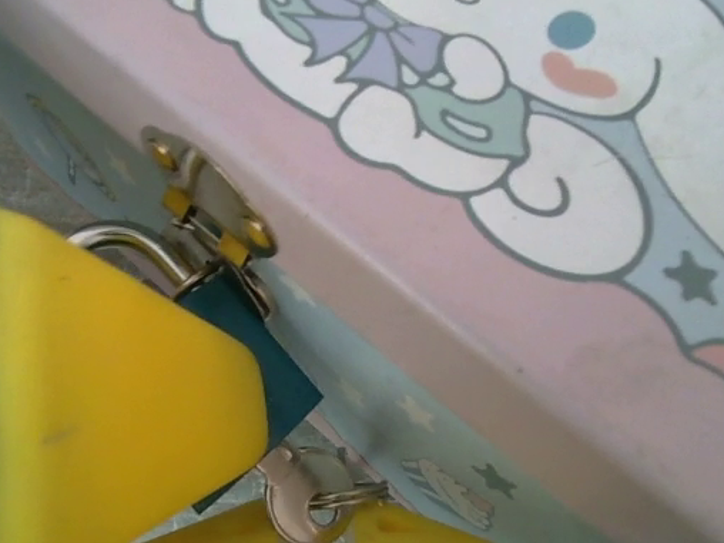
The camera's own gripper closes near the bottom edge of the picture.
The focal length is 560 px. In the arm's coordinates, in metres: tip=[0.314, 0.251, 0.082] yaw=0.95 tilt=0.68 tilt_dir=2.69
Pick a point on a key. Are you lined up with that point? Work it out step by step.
Key: at (301, 498)
Where the gripper would land if lowered vertically: (320, 522)
Gap right in the picture ~ 0.000 m
Gap up in the picture ~ 0.006 m
Picture right, in the arm's axes = (cos(yaw), sin(yaw)) = (cos(0.95), sin(0.95)) = (0.582, 0.813)
Picture up, in the arm's axes = (-sin(yaw), cos(yaw)) = (-0.813, 0.582)
Move = gap right * picture right + gap up * picture up = 0.000 * (0.582, 0.813) + 0.006 * (-0.813, 0.582) = (-0.005, 0.003) m
New position = tip + move = (0.314, 0.251) + (-0.005, 0.003) = (0.309, 0.254) m
Length of the move = sqrt((-0.005)**2 + 0.003**2) = 0.006 m
Lined up (within 0.02 m)? 0.006 < 0.02, so yes
